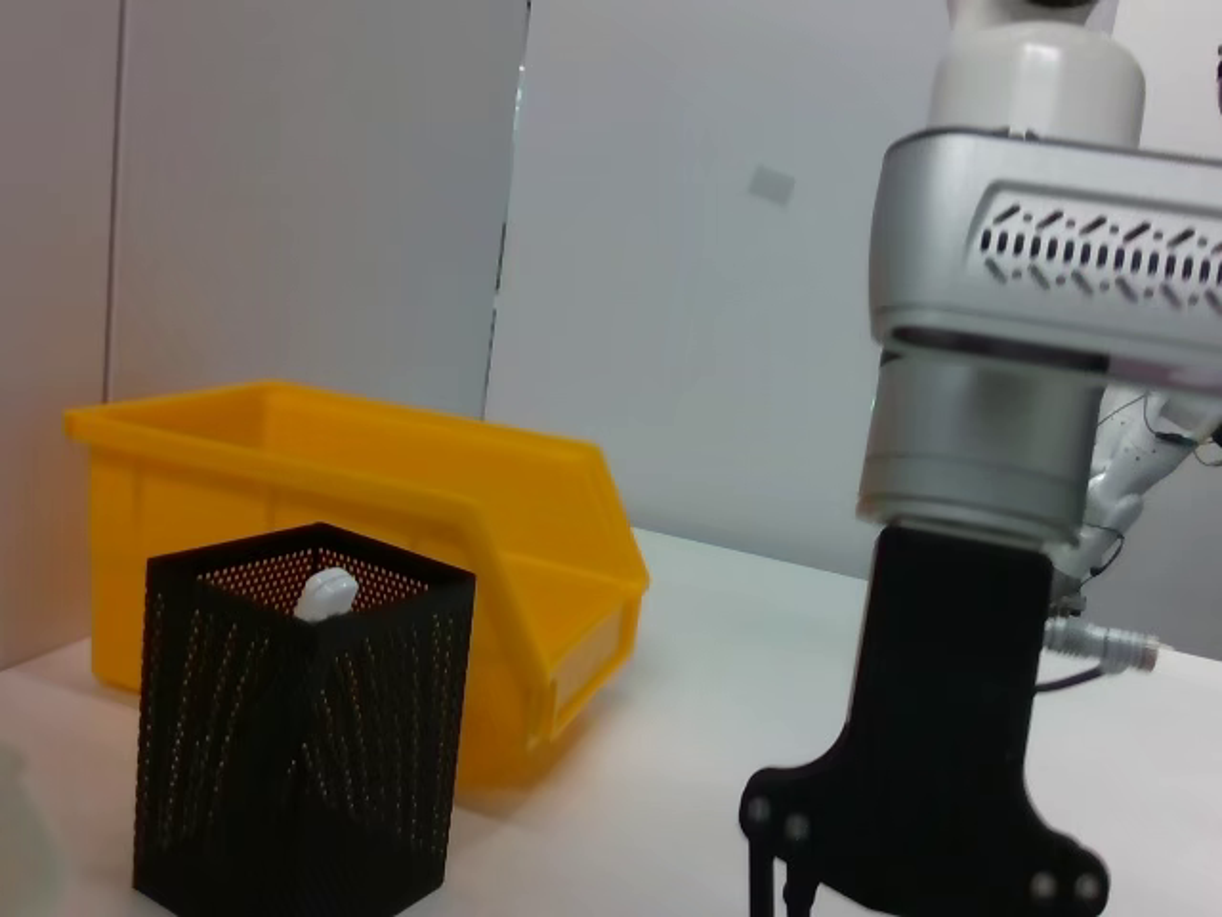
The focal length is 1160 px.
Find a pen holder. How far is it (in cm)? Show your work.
Pixel: (298, 744)
Opposite edges: (142, 715), (459, 731)
Size in pixels = sqrt((459 - 142)^2 + (731 - 715)^2) = 317 px
Physical size: about 9.6 cm
Distance from the camera = focal length * physical size / size in pixels = 1160 * 9.6 / 317 = 35.1 cm
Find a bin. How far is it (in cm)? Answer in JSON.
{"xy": [516, 507], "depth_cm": 55.3}
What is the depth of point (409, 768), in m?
0.362
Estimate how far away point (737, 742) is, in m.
0.535
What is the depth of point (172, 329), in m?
0.564
